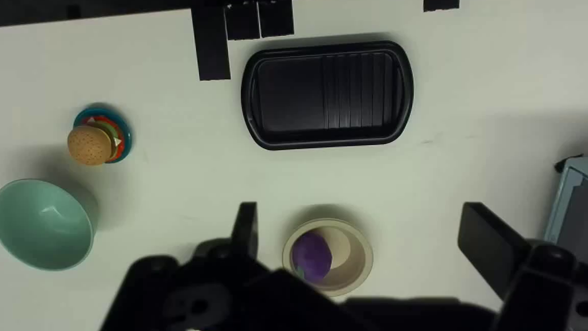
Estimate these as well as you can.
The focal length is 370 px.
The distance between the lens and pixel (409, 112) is 57.9 centimeters.
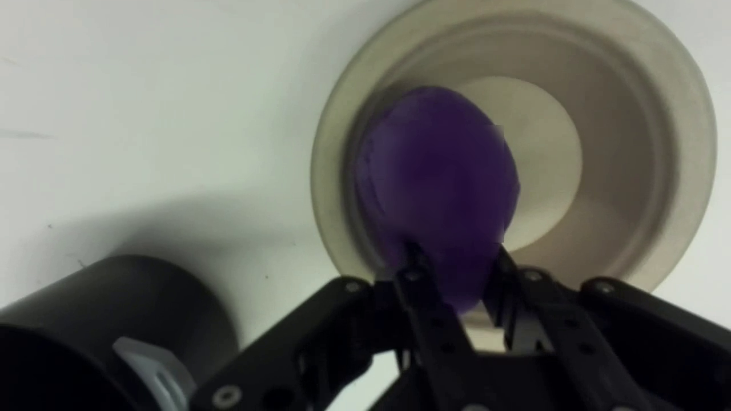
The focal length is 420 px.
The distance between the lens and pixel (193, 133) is 21.5 centimeters.
